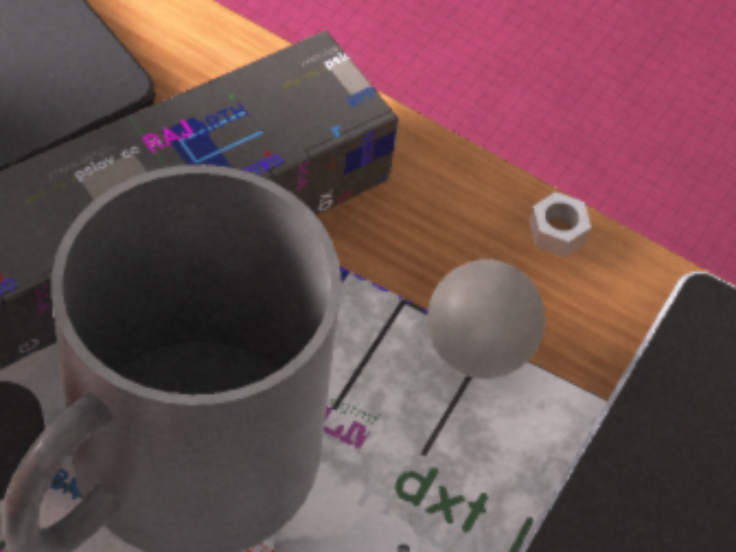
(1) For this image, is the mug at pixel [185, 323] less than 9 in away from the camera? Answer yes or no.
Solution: no
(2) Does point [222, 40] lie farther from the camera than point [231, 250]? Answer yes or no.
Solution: yes
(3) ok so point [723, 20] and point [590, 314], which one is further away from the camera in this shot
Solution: point [723, 20]
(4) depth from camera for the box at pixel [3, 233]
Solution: approx. 21.7 in
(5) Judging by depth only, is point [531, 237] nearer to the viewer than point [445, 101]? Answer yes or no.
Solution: yes
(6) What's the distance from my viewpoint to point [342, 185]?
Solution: approx. 23.8 in
